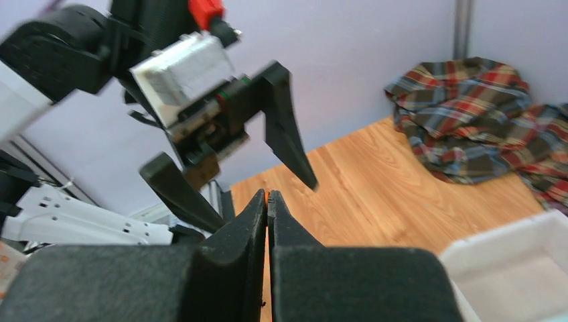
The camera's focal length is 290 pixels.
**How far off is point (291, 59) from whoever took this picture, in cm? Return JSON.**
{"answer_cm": 65.6}

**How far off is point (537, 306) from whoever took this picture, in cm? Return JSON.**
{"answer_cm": 36.9}

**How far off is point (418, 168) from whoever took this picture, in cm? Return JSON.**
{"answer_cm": 59.8}

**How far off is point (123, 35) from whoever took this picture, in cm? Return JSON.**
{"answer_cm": 23.7}

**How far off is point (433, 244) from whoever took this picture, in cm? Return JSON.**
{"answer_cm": 47.3}

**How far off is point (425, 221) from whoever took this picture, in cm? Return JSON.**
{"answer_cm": 50.9}

